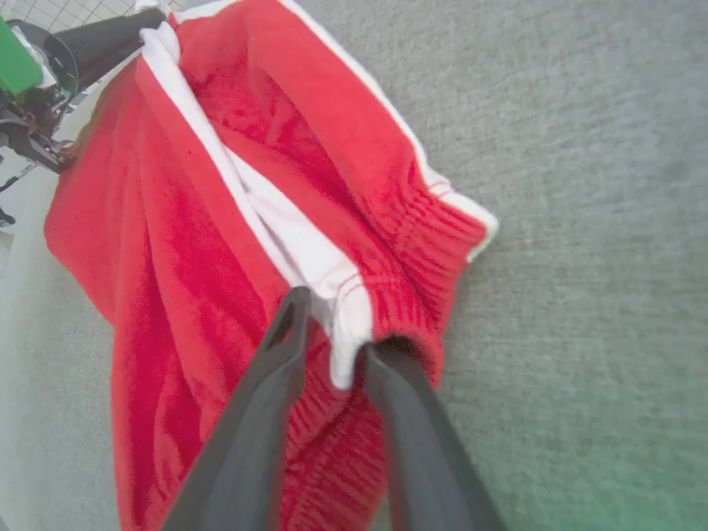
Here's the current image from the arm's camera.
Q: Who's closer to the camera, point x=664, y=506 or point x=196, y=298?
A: point x=664, y=506
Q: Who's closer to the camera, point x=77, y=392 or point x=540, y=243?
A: point x=540, y=243
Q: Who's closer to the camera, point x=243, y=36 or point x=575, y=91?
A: point x=575, y=91
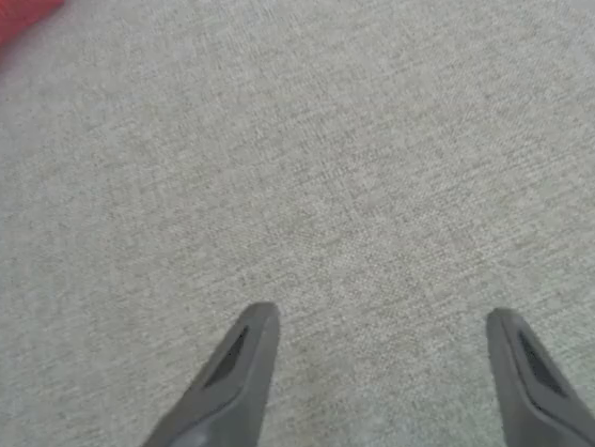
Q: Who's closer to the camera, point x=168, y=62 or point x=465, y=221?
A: point x=465, y=221
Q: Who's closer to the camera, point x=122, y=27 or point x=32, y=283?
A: point x=32, y=283
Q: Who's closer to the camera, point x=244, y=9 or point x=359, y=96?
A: point x=359, y=96
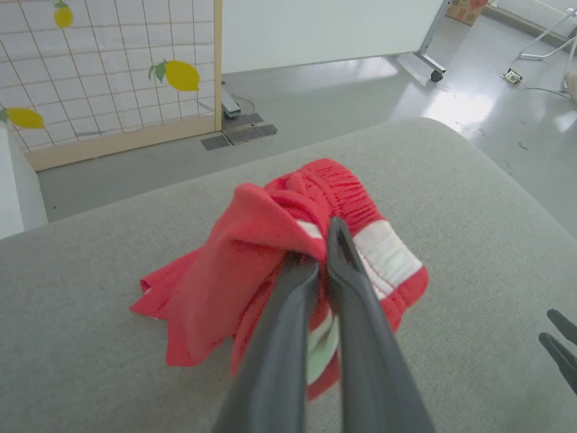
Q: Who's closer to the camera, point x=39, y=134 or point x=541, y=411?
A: point x=541, y=411
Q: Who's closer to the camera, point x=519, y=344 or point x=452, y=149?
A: point x=519, y=344
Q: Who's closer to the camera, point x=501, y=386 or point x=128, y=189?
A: point x=501, y=386
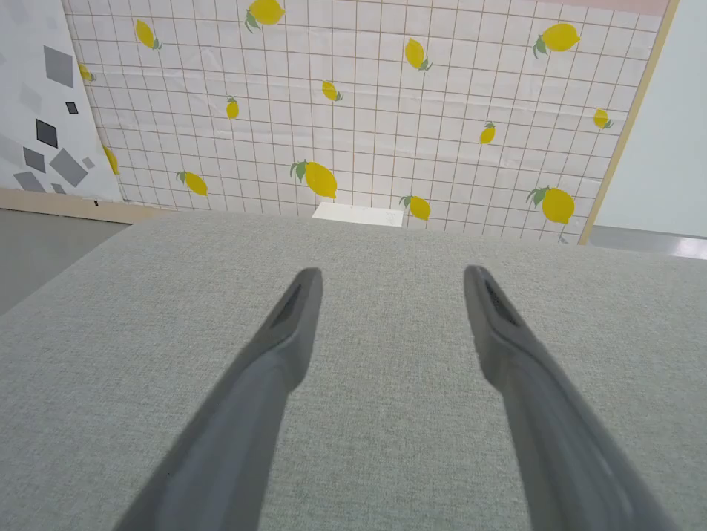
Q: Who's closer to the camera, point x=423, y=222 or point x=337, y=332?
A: point x=337, y=332
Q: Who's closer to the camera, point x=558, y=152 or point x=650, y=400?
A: point x=650, y=400
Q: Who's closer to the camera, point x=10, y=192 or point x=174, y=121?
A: point x=174, y=121
